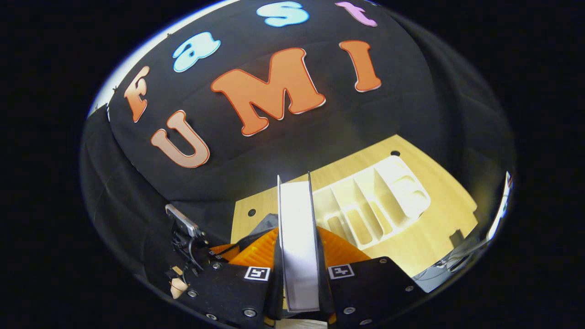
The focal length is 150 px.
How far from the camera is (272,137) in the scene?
669 mm

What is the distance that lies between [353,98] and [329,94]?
0.439 feet

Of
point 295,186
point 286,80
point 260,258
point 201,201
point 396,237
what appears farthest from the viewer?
point 201,201

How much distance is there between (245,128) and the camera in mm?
607

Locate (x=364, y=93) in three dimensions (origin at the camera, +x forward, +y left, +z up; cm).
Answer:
(57.3, -35.2, 41.9)

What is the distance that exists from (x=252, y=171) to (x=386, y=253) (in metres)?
0.767

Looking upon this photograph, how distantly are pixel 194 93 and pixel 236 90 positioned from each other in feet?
0.648

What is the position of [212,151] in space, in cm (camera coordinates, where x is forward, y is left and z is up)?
(65.1, 40.5, 9.7)

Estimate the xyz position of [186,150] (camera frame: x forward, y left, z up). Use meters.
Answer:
(0.607, 0.558, 0.107)

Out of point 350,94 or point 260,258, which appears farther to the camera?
point 350,94

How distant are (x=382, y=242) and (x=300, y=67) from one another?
809 mm

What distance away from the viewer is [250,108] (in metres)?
0.548

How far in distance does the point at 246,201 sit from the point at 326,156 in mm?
620

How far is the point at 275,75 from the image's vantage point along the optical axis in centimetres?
46.8

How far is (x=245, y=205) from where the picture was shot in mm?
910

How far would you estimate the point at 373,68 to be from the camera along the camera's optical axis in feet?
1.529

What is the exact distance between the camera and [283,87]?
1.668ft

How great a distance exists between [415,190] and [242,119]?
2.349 ft

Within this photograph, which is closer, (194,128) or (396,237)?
(396,237)

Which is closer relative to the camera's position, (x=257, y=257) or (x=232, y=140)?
(x=257, y=257)

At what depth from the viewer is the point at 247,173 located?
79.0cm

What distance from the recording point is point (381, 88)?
552 mm

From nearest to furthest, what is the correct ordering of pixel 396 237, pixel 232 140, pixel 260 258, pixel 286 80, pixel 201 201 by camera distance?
pixel 260 258 < pixel 396 237 < pixel 286 80 < pixel 232 140 < pixel 201 201
